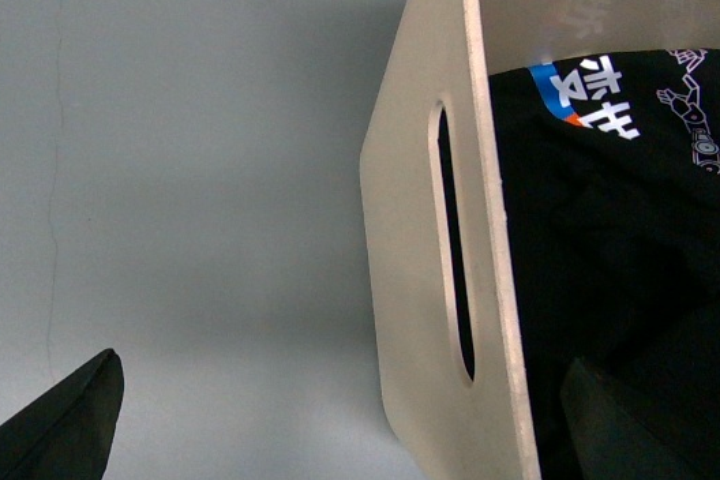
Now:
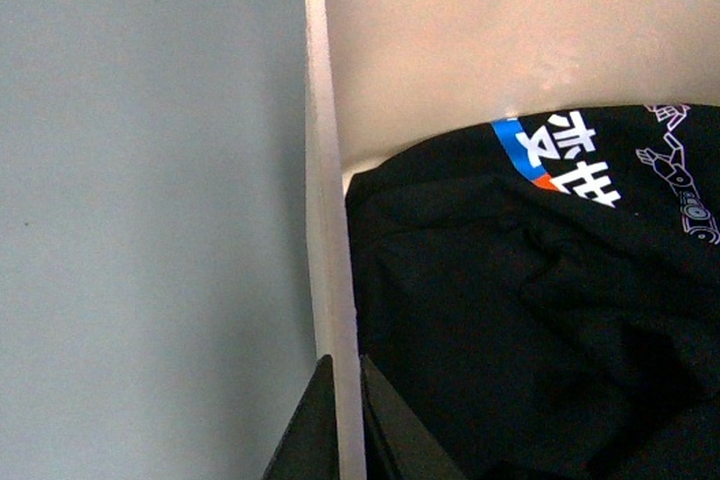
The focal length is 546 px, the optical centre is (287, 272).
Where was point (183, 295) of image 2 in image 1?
[189, 161]
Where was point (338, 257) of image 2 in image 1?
moved
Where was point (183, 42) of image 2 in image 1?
out of view
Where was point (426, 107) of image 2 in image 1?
out of view
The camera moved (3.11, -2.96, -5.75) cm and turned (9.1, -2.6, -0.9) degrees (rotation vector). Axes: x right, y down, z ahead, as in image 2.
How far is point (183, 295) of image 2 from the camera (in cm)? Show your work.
Same point in image 1: (189, 161)
Lens distortion: small
Corrected for the turn = (189, 161) rotated by (-9.1, 2.6, 0.9) degrees = (217, 248)
Shift in y = 248 − 295 = -47 px
Pixels from centre = 248 − 272 = -24 px
Depth = (focal length × move down − pixels from centre × move ahead) / shift = (546 × (-2.96) − (-24) × (-5.75)) / (-47) = (-1616.16 − 138) / (-47) = -1754.16 / (-47) = 37.3 cm
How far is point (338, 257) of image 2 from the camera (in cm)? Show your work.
Same point in image 1: it moved, so can't triangulate
Depth ≈ 8.2 cm
